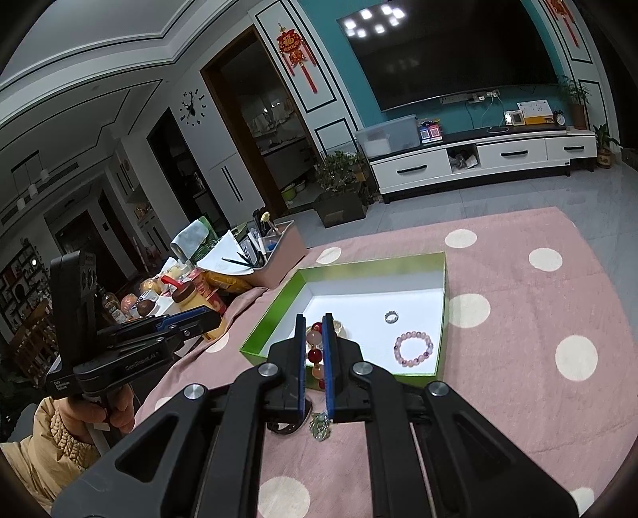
Can you tell me which is farther away, point (x=277, y=87) or point (x=483, y=356)? -> Point (x=277, y=87)
Using depth, how far is point (x=254, y=175) from point (x=277, y=87)? Give it in m. No need to be exact. -> 2.1 m
the depth at point (x=158, y=299)? Give it in m. No need to be exact. -> 0.6 m
Estimate, in the real 3D scene, the distance from point (x=146, y=263) to point (x=287, y=53). Give it in m. No need to be exact. -> 4.1 m
